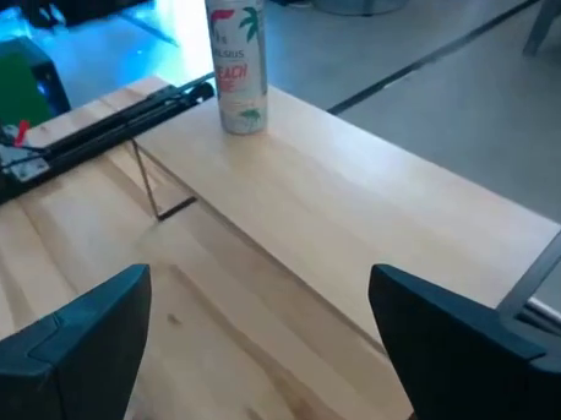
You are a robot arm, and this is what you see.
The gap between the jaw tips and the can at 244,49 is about 13.6 inches.
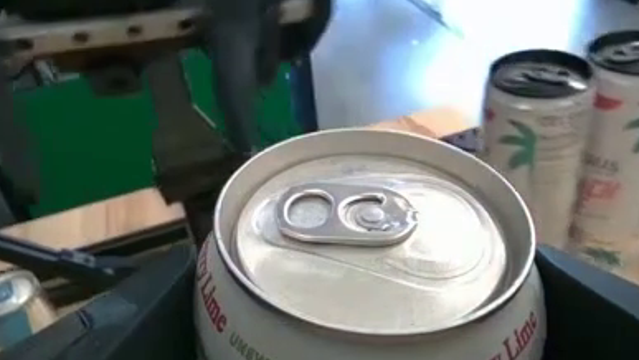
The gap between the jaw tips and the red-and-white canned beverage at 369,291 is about 1.2 inches.
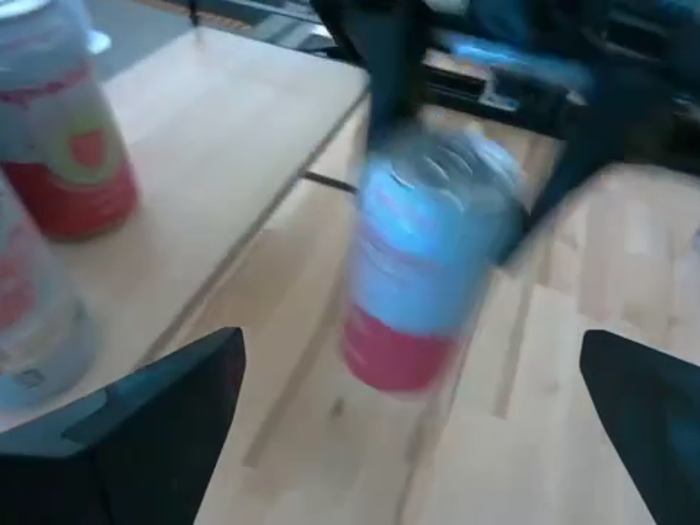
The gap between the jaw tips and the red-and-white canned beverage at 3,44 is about 8.5 inches.
